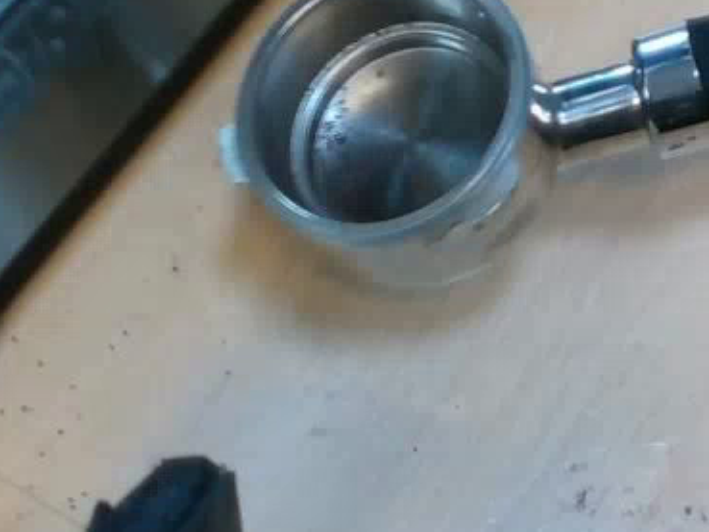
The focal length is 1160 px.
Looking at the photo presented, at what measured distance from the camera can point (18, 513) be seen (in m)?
0.253

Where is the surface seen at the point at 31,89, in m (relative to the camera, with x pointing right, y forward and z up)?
(-0.063, 0.240, 0.035)

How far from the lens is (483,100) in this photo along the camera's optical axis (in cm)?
23.9

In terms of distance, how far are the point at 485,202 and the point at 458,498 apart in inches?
2.58

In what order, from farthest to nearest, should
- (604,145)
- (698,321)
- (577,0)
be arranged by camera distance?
1. (577,0)
2. (698,321)
3. (604,145)

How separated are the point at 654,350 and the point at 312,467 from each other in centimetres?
8.0

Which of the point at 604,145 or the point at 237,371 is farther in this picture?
the point at 237,371

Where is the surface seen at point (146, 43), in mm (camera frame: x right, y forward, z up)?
(-45, 261, 49)

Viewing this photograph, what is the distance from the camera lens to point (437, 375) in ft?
0.848

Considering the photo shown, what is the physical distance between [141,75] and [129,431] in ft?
0.256

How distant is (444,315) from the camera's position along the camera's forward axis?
0.869 ft

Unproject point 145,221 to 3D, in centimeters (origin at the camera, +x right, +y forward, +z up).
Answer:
(-4.9, 28.2, 1.0)

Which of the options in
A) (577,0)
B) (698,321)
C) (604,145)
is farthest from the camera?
(577,0)

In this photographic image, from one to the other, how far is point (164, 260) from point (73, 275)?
0.021 meters

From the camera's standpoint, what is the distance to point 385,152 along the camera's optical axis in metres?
0.247

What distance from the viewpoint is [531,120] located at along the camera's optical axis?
224mm

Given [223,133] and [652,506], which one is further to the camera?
[223,133]

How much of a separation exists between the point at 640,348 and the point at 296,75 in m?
0.097

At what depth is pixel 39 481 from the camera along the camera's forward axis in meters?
0.256

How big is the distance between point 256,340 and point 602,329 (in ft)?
0.257

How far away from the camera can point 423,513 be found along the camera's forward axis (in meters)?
0.245

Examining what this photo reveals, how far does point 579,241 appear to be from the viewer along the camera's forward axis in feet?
0.886
